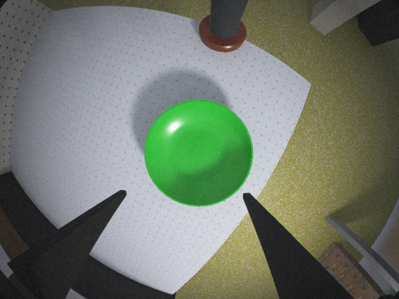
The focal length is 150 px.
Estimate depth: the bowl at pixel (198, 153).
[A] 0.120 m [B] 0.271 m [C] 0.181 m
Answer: B
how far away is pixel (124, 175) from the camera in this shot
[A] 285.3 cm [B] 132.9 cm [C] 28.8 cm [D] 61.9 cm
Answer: C
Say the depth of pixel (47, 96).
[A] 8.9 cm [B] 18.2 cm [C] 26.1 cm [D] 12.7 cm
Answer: C
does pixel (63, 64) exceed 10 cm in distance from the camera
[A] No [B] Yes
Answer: B
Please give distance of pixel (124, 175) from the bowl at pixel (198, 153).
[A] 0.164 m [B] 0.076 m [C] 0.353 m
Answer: A
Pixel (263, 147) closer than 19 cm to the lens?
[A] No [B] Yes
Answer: A
